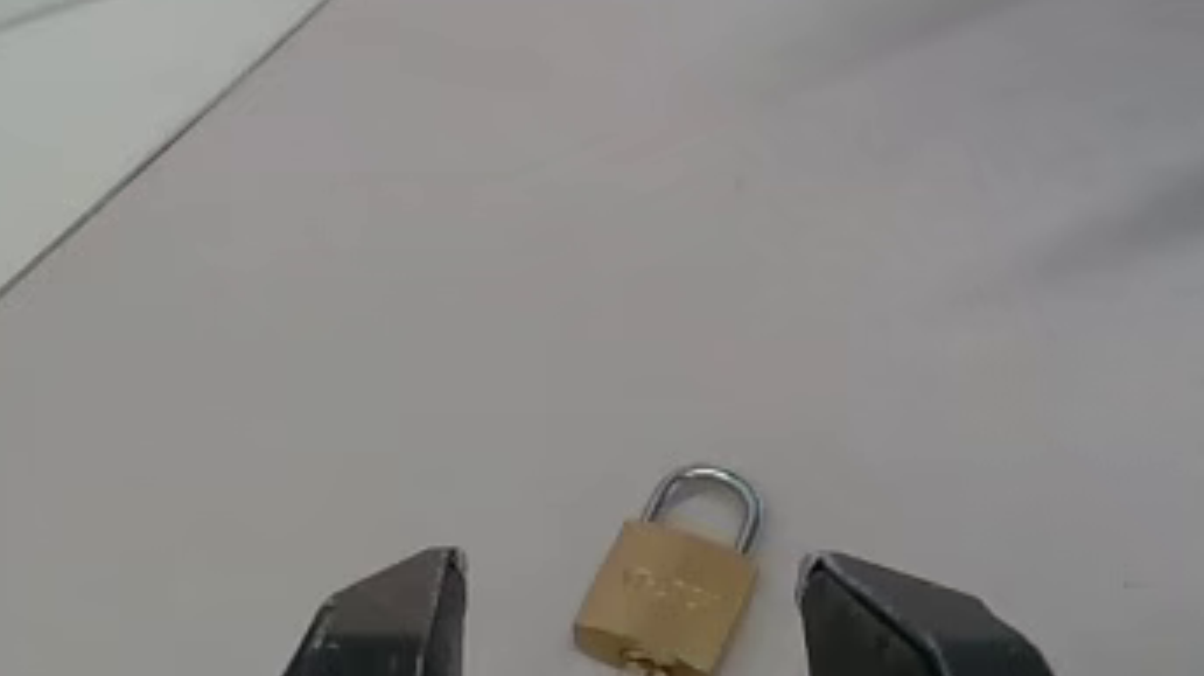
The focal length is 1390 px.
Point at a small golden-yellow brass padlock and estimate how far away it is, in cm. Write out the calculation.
Pixel: (670, 593)
Edge pixels: (617, 544), (745, 601)
Size in the image = sqrt((745 - 617)**2 + (601 - 544)**2) = 140 px
True size ~ 2.2 cm
Distance from the camera = focal length * true size / size in the image = 1390 * 2.2 / 140 = 21.8 cm
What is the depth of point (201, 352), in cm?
27.1
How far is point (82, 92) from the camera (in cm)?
32.7
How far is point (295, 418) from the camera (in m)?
0.258
